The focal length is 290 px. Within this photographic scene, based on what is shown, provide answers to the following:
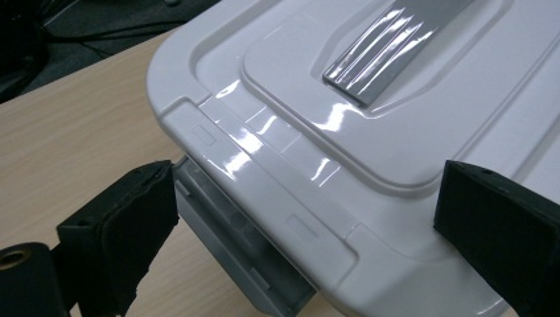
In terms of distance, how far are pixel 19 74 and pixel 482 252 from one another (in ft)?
5.80

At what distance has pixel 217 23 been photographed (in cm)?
14.7

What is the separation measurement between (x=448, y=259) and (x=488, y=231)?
0.056 feet

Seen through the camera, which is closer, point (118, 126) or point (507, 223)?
point (507, 223)

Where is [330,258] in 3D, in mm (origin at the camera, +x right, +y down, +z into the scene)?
(15, 30, 86)

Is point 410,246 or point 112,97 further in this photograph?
point 112,97

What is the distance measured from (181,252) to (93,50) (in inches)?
59.05

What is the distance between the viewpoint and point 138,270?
0.236 feet

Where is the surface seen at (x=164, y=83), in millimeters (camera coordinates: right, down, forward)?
(-51, -33, 126)

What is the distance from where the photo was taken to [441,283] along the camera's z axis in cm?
8.3

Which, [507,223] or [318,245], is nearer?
[507,223]

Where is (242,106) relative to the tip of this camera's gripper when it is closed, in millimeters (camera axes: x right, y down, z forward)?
(-26, -30, 11)

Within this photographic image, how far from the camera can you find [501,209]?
69 mm

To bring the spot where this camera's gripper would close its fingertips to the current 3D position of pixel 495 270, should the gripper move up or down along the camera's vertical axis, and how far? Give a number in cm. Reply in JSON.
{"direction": "down", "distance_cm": 2.1}

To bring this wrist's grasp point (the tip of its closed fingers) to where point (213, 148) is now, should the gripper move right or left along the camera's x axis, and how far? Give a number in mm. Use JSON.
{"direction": "left", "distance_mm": 34}

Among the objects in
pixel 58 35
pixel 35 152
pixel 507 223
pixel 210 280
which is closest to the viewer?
pixel 507 223

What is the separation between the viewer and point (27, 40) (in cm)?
124.6

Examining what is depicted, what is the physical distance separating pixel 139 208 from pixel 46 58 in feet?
5.63

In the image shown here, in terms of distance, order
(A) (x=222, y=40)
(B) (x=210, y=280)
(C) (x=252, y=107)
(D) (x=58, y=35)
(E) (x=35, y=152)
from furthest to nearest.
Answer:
(D) (x=58, y=35), (E) (x=35, y=152), (B) (x=210, y=280), (A) (x=222, y=40), (C) (x=252, y=107)

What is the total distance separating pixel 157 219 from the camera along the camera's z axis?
0.08m

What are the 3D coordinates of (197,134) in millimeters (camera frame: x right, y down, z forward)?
(-32, -9, 109)

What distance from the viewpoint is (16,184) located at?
268mm

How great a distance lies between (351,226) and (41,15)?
6.694 ft

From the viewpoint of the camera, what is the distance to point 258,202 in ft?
0.31

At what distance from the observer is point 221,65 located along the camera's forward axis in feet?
0.46

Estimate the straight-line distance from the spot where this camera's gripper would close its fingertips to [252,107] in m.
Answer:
0.04
